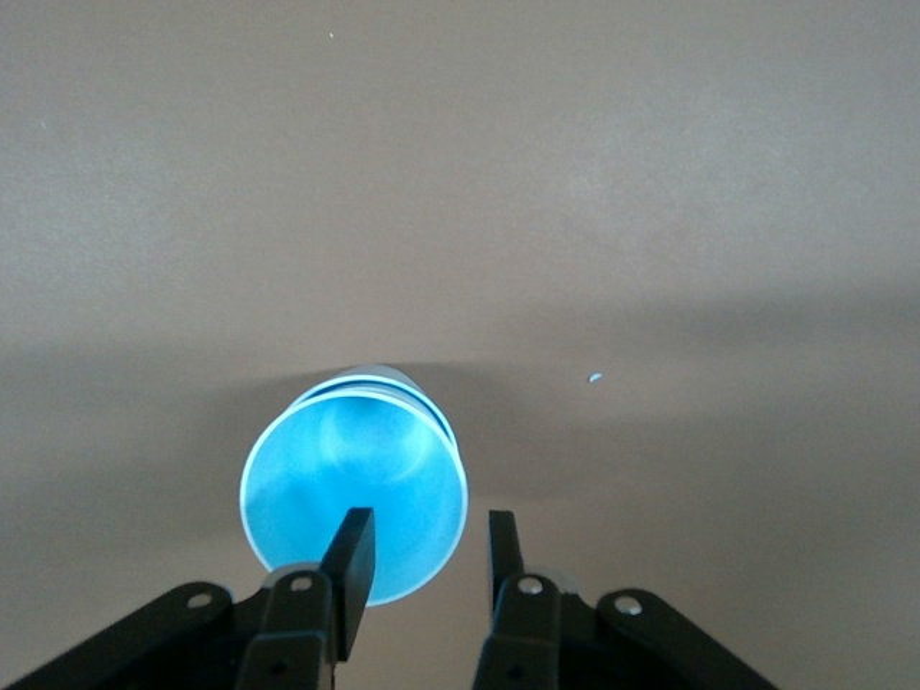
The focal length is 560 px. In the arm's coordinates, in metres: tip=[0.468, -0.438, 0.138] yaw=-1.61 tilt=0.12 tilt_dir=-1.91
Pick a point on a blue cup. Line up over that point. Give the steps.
Blue cup: pixel (362, 442)
Where the gripper would land: (417, 444)
Offset right in the picture ~ -0.028 m
Offset up in the picture ~ 0.001 m
Picture right, in the arm's axes = (cos(yaw), sin(yaw)) = (cos(-1.61), sin(-1.61)) = (-0.039, -0.999)
Picture up, in the arm's axes = (-sin(yaw), cos(yaw)) = (0.999, -0.039)
Move = offset right * picture right + offset up * picture up = -0.028 * (-0.039, -0.999) + 0.001 * (0.999, -0.039) = (0.002, 0.028) m
Goal = tip + move = (0.468, -0.438) + (0.002, 0.028) = (0.470, -0.410) m
Length of the move = sqrt(0.002**2 + 0.028**2) = 0.028 m
Lined up before moving (within 0.02 m)? 0.028 >= 0.02, so no
